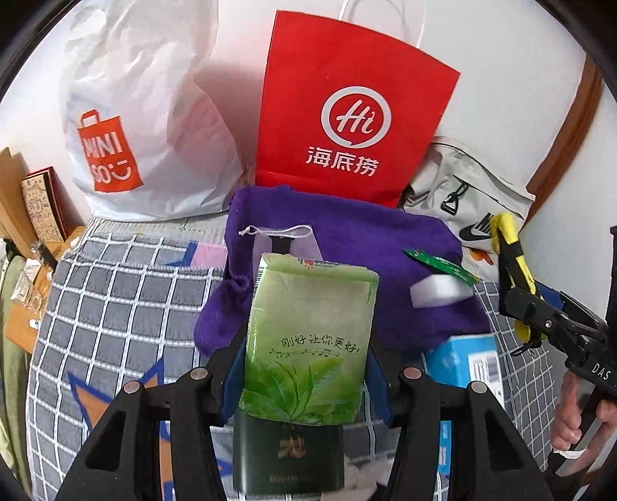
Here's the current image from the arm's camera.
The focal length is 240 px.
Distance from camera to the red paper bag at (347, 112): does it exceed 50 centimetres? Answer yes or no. No.
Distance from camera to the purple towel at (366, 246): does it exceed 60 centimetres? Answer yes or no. No.
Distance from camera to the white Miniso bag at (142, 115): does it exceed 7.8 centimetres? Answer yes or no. Yes.
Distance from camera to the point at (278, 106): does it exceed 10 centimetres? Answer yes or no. Yes.
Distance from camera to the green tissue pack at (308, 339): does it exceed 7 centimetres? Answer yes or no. Yes.
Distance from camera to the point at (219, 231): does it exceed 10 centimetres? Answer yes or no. Yes.
